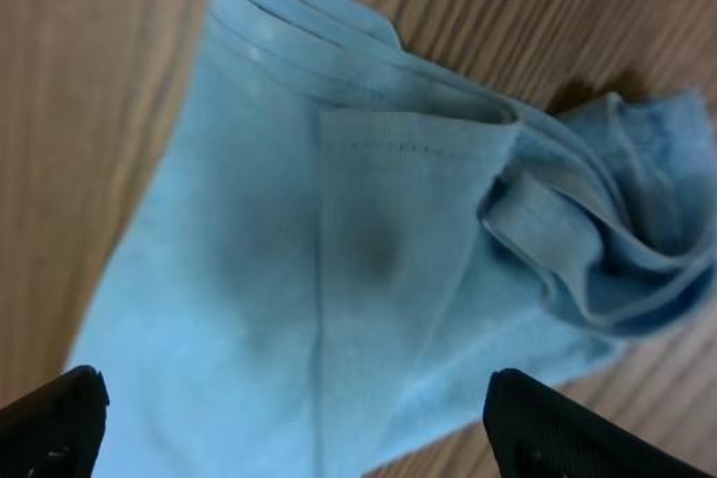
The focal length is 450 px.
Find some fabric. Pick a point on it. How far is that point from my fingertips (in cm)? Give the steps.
Where the fingertips would meet: pixel (294, 391), depth ~ 9.5 cm
Fabric: pixel (399, 237), depth ~ 13.4 cm
Forward = object depth - fingertip depth = 13.4 - 9.5 = 3.9 cm
Right of the fingertips ~ 3.1 cm
Down from the fingertips ~ -3.2 cm
Straight-line distance = sqrt(forward**2 + right**2 + down**2) = sqrt(3.9**2 + 3.1**2 + (-3.2)**2) = 5.9 cm
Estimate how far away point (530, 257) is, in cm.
11.5
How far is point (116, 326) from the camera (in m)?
0.173
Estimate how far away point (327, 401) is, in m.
0.162
